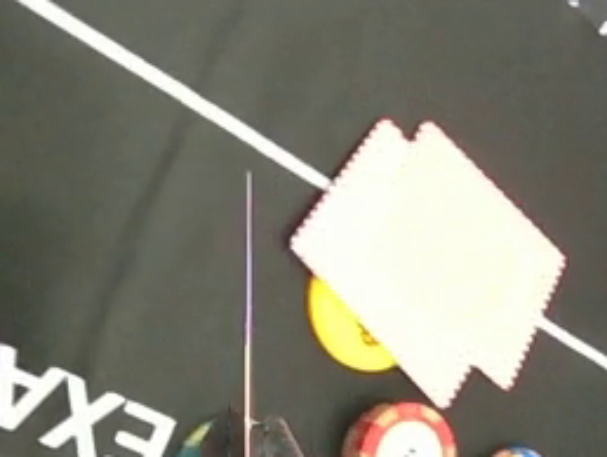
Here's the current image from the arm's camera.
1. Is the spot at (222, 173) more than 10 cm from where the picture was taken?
yep
